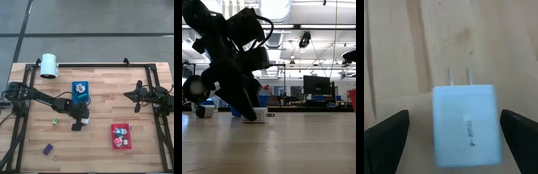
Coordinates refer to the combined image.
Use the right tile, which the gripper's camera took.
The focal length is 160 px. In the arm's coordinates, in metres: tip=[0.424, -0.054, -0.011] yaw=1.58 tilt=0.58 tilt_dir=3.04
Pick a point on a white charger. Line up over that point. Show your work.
White charger: at (466, 124)
Where the gripper would land: (455, 115)
Error right in the image: about 0.003 m
Error up in the image: about -0.006 m
Image right, in the arm's axes = (cos(yaw), sin(yaw)) = (cos(1.58), sin(1.58)) = (-0.009, 1.000)
Image up, in the arm's axes = (-sin(yaw), cos(yaw)) = (-1.000, -0.009)
Move = error right * image right + error up * image up = 0.003 * (-0.009, 1.000) + (-0.006) * (-1.000, -0.009) = (0.006, 0.003) m
Goal = tip + move = (0.424, -0.054) + (0.006, 0.003) = (0.430, -0.051) m
Distance to move = sqrt(0.006^2 + 0.003^2) = 0.007 m
Lined up already (within 0.02 m)? 0.007 < 0.02, so yes
